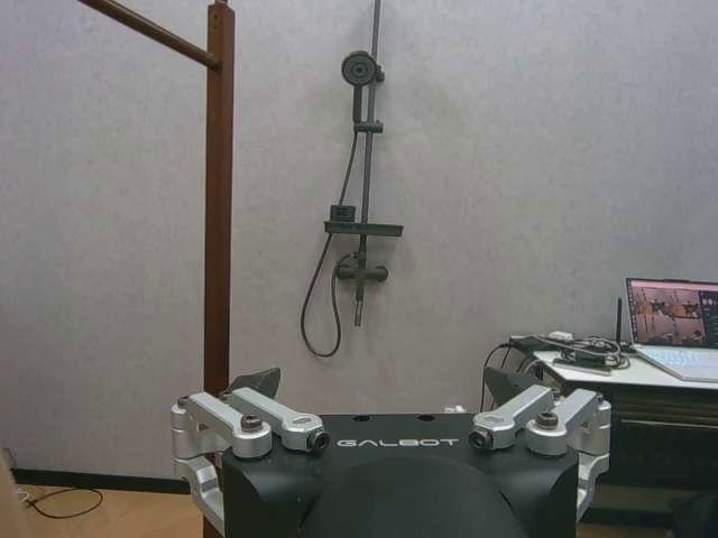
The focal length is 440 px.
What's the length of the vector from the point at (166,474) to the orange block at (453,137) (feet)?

I can't see the orange block here.

Give a pixel on a rack post, and its distance along the optical axis in feet.

(220,189), 2.8 feet

How far from the camera would you say the point at (423,216) is (feet)?

5.3 feet

